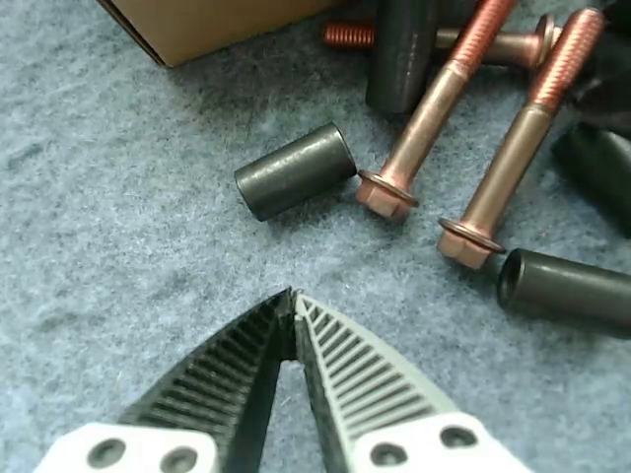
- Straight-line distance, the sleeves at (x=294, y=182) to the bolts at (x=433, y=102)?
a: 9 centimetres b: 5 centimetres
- b
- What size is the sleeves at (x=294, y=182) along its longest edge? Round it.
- 3 centimetres
